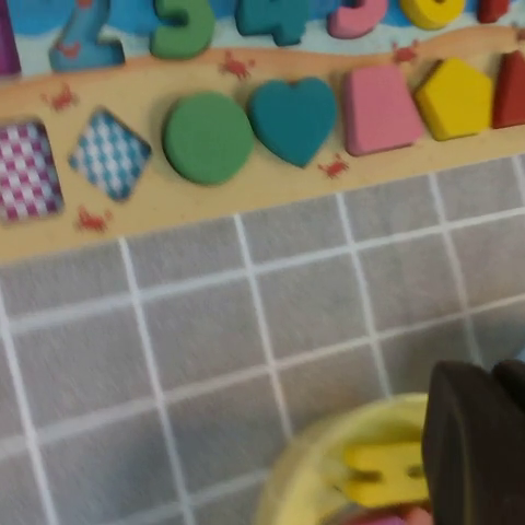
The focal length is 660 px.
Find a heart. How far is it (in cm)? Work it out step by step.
Position in the image: (293, 119)
Edges: (257, 87), (327, 138)
Span in pixels = sqrt((327 - 257)**2 + (138 - 87)**2) = 87 px
True span ~ 3.5 cm
Distance = focal length * true span / span in pixels = 660 * 3.5 / 87 = 26.6 cm
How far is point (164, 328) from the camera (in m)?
0.262
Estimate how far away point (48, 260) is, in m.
0.252
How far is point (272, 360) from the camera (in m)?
0.273
